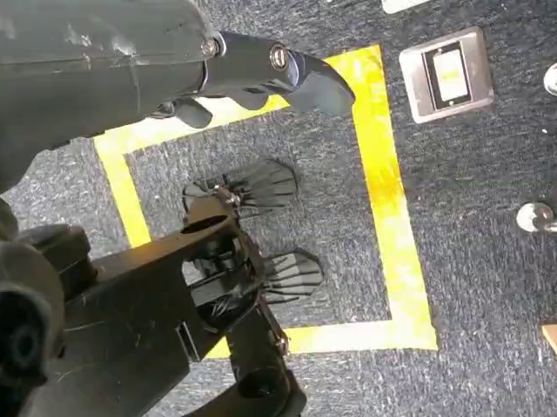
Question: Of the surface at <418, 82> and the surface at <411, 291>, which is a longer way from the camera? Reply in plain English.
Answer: Of the surface at <418, 82> and the surface at <411, 291>, the one with the larger depth is the surface at <411, 291>.

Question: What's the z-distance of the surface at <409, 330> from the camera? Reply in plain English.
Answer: The range from the camera to the surface at <409, 330> is 69.1 centimetres.

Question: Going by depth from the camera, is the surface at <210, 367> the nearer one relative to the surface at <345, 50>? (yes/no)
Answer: No.

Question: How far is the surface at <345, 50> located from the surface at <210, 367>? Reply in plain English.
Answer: The estimated distance from the surface at <210, 367> to the surface at <345, 50> is 74.1 centimetres.

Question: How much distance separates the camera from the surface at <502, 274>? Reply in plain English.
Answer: From the viewpoint of this photo, the surface at <502, 274> is 62.3 centimetres away.

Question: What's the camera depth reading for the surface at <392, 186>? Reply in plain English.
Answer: Relative to the camera, the surface at <392, 186> sits at a depth of 63.1 centimetres.

